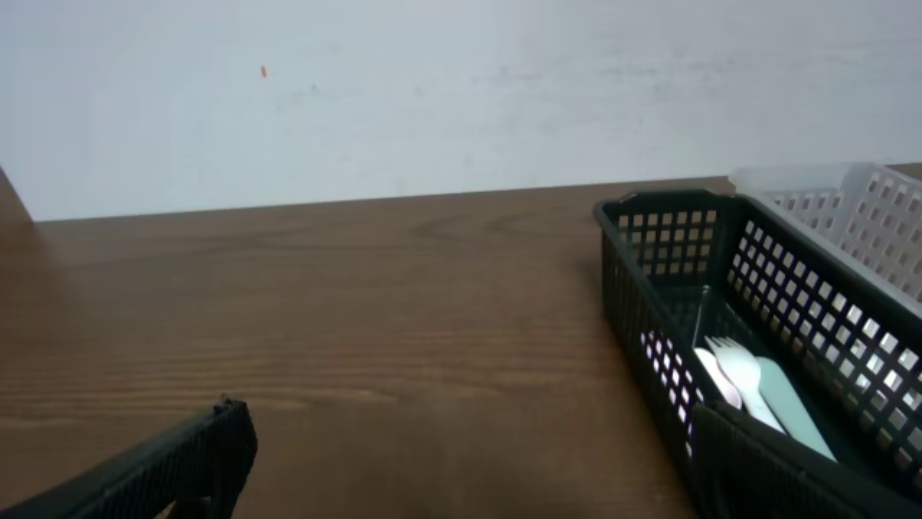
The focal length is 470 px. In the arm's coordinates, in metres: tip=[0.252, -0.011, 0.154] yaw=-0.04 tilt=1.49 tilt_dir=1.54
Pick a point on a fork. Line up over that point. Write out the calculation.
Fork: pixel (738, 378)
Going straight down, the gripper lands: below the picture
Gap right in the picture: about 0.176 m
Gap up in the picture: about 0.163 m
Picture right, in the arm's axes = (cos(yaw), sin(yaw)) = (cos(-0.04), sin(-0.04)) = (0.999, -0.040)
Picture up, in the arm's axes = (-sin(yaw), cos(yaw)) = (0.040, 0.999)
Move = gap right * picture right + gap up * picture up = 0.176 * (0.999, -0.040) + 0.163 * (0.040, 0.999) = (0.182, 0.156) m
New position = tip + move = (0.252, -0.011) + (0.182, 0.156) = (0.434, 0.145) m
Length of the move = sqrt(0.182^2 + 0.156^2) = 0.240 m
Lined up before the move (within 0.02 m)? 0.240 >= 0.02, so no
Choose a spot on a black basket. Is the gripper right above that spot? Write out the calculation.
Black basket: pixel (634, 289)
Going straight down, the gripper lands: below the picture
Gap right in the picture: about 0.105 m
Gap up in the picture: about 0.183 m
Picture right, in the arm's axes = (cos(yaw), sin(yaw)) = (cos(-0.04), sin(-0.04)) = (0.999, -0.040)
Picture up, in the arm's axes = (-sin(yaw), cos(yaw)) = (0.040, 0.999)
Move = gap right * picture right + gap up * picture up = 0.105 * (0.999, -0.040) + 0.183 * (0.040, 0.999) = (0.112, 0.179) m
New position = tip + move = (0.252, -0.011) + (0.112, 0.179) = (0.364, 0.168) m
Length of the move = sqrt(0.112^2 + 0.179^2) = 0.211 m
Lined up (within 0.02 m)? 0.211 >= 0.02, so no
